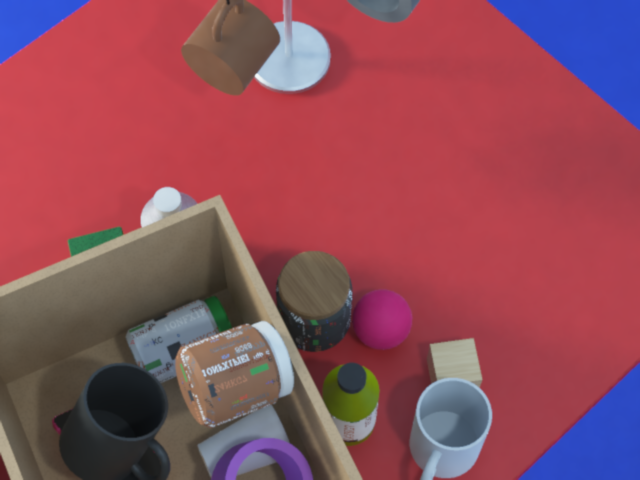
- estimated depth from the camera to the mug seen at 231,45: 1.43 m
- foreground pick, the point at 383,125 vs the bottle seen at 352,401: The bottle seen at 352,401
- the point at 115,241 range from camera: 1.33 m
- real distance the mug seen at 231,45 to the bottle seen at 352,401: 0.41 m
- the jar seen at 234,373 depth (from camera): 1.25 m
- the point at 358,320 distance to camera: 1.47 m
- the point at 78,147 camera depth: 1.63 m
